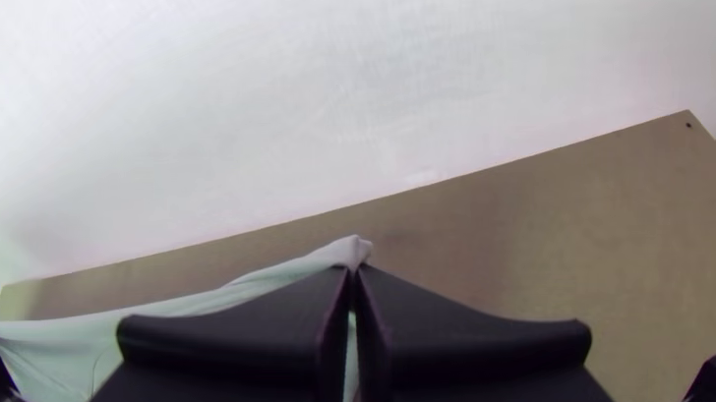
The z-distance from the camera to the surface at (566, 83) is 0.23 m.
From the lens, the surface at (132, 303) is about 0.27 m away.
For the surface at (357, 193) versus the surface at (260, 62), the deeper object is the surface at (357, 193).
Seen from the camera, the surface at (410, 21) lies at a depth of 0.19 m.
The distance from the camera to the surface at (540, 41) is 0.21 m.
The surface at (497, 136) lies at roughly 0.25 m from the camera.
